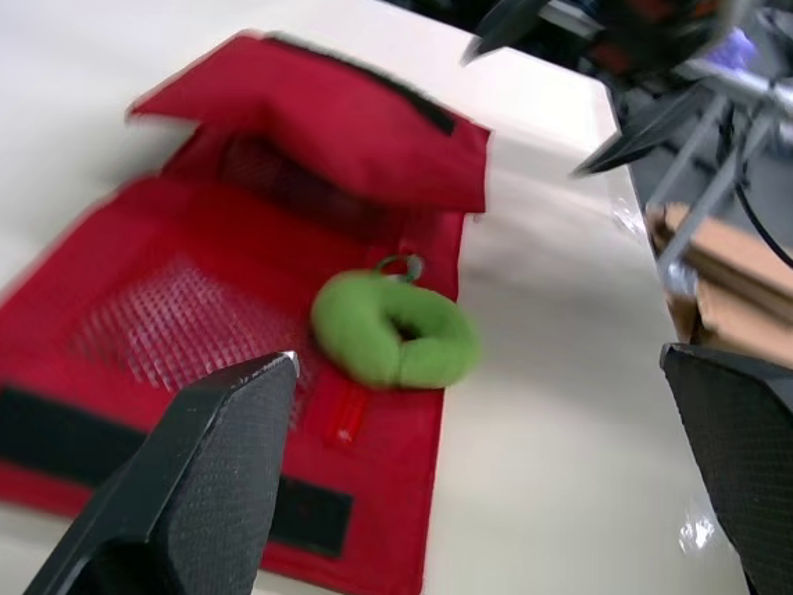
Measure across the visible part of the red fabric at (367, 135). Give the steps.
True size ≈ 14.6 cm
Opposite edges: (188, 69), (484, 179)
Apparent size = √((484 − 188)² + (179 − 69)²) = 316 px
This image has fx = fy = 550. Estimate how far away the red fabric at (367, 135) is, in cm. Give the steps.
Depth = focal length × true size ÷ apparent size = 550 × 14.6 ÷ 316 = 25.4 cm
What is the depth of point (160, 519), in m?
0.056
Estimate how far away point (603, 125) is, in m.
0.540
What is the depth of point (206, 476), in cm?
6.4
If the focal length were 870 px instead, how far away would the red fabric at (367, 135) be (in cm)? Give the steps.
Depth = focal length × true size ÷ apparent size = 870 × 14.6 ÷ 316 = 40.2 cm
